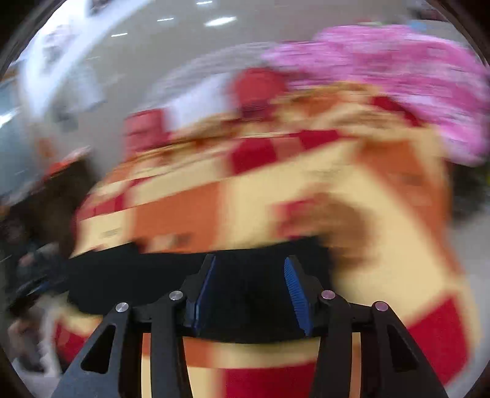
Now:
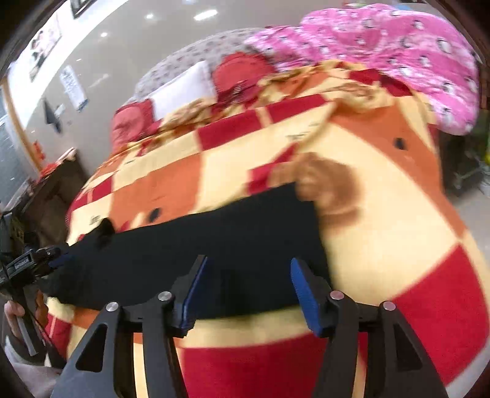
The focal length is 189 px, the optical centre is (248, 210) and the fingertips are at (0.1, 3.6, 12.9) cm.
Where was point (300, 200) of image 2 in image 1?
[319, 245]
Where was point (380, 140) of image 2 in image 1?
[393, 179]
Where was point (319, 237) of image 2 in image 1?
[334, 279]
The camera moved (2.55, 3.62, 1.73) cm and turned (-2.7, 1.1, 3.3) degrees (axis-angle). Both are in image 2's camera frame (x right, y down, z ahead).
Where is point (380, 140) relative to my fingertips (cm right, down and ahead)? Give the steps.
In image 1: (393, 179)
Lens distortion: too large to triangulate
Depth ≈ 20.4 cm
Right of the camera ≈ 18.6 cm
Down from the camera ≈ -9.8 cm
From the fingertips = (right, down, depth) − fingertips = (18.6, -9.8, 20.4) − (0.1, 3.6, 12.9) = (18.5, -13.4, 7.5) cm
Between the fingers? no
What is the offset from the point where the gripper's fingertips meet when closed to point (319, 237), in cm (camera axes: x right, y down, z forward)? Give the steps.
In image 1: (334, 279)
Lens distortion: too large to triangulate
Depth ≈ 14.7 cm
Right of the camera ≈ 5.9 cm
Down from the camera ≈ 2.3 cm
From the fingertips = (right, down, depth) − fingertips = (5.9, 2.3, 14.7) − (0.1, 3.6, 12.9) = (5.8, -1.3, 1.8) cm
Between the fingers? no
